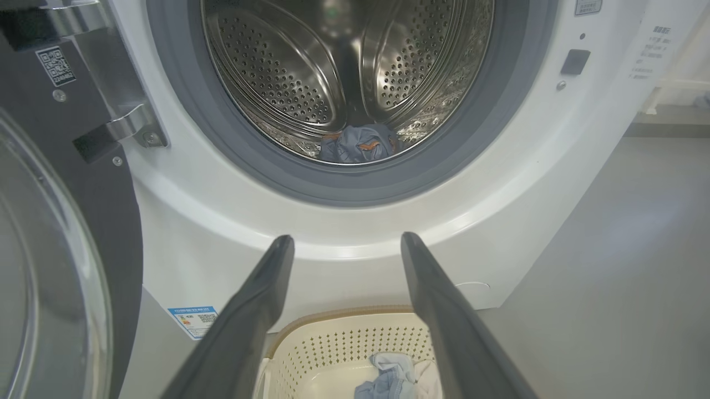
Estimate depth: the basket @ (343,318). Answer in a sentence.
The distance from the camera to the basket @ (343,318) is 14.6in.
Please report how much more distance separates the camera from pixel (652,229) than from pixel (333,218). Answer in a sentence.
The additional distance from the camera to pixel (652,229), beyond pixel (333,218), is 14.4in.
Pixel (58,235) or pixel (89,39): which one is nearer the camera? Answer in a sentence.
Measured from the camera, the closer of pixel (58,235) and pixel (89,39) is pixel (58,235).
Give me the depth of pixel (535,227). Answer in a sentence.
The distance from the camera to pixel (535,227) is 14.1in.
How far away from the viewer does pixel (160,266) sit? Answer in a sentence.
The estimated depth of pixel (160,266) from the camera is 12.3in.
